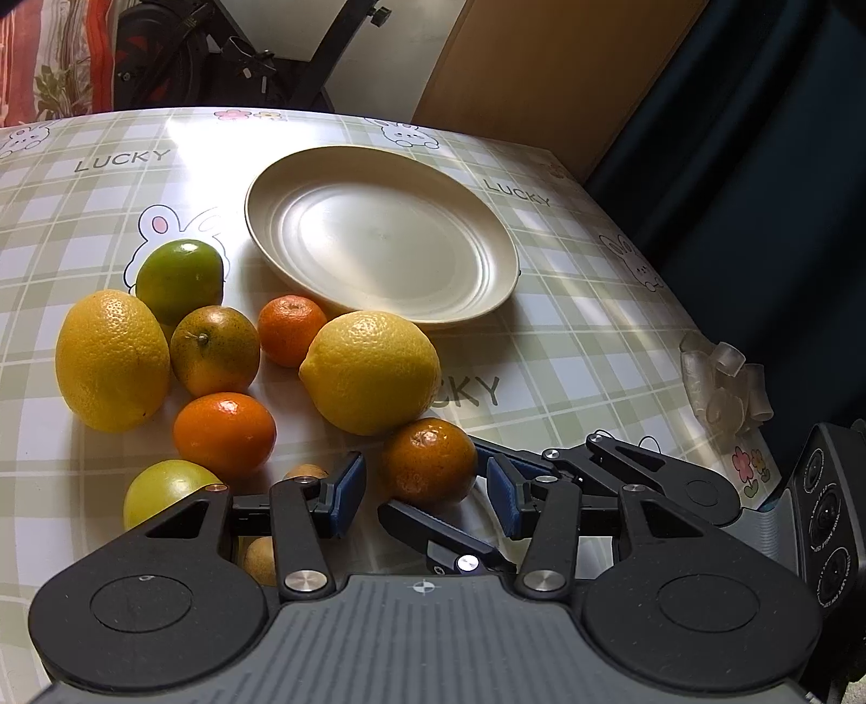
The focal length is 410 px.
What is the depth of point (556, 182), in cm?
49.0
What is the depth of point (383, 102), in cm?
116.5
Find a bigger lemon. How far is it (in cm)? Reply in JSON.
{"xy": [371, 372], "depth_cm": 16.0}
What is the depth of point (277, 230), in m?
0.240
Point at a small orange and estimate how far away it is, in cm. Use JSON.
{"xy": [223, 431], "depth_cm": 13.7}
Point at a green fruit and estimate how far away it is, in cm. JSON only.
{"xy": [178, 279], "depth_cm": 16.0}
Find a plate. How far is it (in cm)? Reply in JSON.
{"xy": [362, 228], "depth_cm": 27.8}
